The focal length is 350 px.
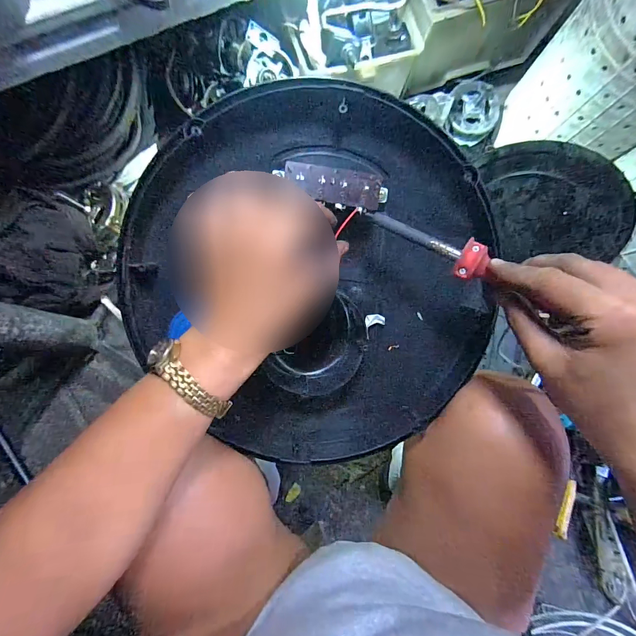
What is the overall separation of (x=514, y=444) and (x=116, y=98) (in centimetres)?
67.5

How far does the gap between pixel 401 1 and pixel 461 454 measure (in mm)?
707

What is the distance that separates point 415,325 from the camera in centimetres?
33.6

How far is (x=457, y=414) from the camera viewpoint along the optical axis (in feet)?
1.021

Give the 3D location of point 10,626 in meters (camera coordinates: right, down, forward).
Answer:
(-0.155, 0.155, 0.174)

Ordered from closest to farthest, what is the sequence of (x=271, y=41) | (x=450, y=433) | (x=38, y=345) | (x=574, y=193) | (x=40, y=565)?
1. (x=40, y=565)
2. (x=450, y=433)
3. (x=38, y=345)
4. (x=574, y=193)
5. (x=271, y=41)

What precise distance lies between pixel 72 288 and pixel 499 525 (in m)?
0.661

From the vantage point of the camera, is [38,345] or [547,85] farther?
[547,85]

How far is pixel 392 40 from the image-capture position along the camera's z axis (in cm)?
57.1

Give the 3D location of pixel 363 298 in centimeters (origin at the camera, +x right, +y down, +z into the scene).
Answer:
(4.5, -1.9, 34.3)

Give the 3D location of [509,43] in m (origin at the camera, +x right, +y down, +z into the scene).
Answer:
(0.376, -0.541, 0.684)

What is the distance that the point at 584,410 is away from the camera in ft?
0.688

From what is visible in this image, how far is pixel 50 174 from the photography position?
1.680 feet

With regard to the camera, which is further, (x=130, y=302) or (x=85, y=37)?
(x=85, y=37)

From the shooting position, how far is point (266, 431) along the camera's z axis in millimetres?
324

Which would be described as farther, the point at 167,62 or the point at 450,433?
the point at 167,62

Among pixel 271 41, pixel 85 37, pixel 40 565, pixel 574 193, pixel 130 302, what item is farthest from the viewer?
pixel 271 41

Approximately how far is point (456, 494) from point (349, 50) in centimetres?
64.0

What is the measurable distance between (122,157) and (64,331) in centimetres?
29.4

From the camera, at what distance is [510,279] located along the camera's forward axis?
22.6 cm

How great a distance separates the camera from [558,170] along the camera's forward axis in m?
0.538

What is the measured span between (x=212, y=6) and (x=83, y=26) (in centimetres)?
13.8

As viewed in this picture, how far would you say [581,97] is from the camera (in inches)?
22.06
